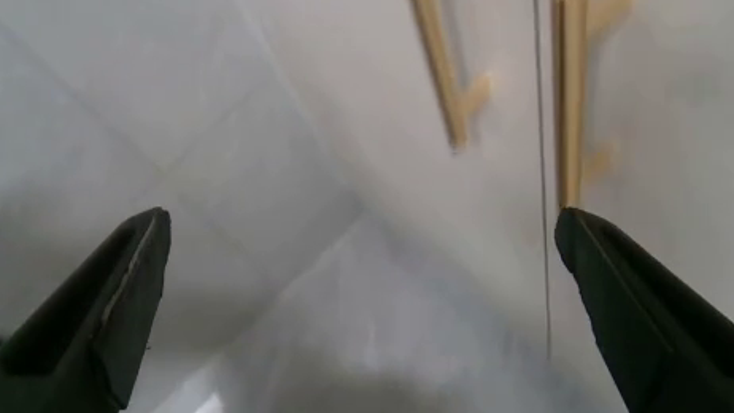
Check whether the distance from the camera to the spot at pixel [444, 220] is below 800 mm. Reply YES or NO.
YES

the camera and the spot at pixel [264, 153] more than 1000 mm apart? Reply YES or NO.
NO

The spot at pixel [652, 45] — depth?
212 mm

